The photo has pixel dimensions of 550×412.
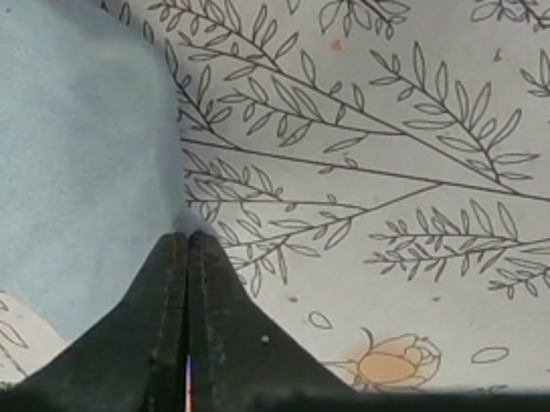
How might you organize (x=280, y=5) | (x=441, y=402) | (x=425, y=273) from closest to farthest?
(x=441, y=402) < (x=280, y=5) < (x=425, y=273)

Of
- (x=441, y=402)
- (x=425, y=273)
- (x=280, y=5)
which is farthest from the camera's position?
(x=425, y=273)

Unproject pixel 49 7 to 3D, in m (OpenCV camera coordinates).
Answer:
(-0.044, -0.039, 0.148)

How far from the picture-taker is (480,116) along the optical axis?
158 mm

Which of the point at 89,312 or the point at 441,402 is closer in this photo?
the point at 441,402

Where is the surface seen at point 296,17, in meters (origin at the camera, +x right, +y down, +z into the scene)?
(0.004, -0.036, 0.149)

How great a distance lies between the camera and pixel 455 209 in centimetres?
17.0

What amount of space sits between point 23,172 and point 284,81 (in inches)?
2.35

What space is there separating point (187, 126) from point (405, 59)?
0.149 feet

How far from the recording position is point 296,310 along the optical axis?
0.611 feet

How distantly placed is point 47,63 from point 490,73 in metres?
0.086

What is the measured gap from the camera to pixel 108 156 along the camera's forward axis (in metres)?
0.165

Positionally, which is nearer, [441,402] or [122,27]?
[441,402]

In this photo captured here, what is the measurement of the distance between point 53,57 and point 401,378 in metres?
0.111

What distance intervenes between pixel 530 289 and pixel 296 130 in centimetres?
6.4

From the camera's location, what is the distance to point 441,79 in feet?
0.508

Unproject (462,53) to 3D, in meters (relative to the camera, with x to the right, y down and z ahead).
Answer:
(0.035, -0.029, 0.152)

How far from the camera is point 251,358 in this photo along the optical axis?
0.088 meters

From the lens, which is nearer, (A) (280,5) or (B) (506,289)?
(A) (280,5)

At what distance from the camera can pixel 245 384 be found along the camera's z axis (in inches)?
3.15

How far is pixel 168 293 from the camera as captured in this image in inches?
4.29

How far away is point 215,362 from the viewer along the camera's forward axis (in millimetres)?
86
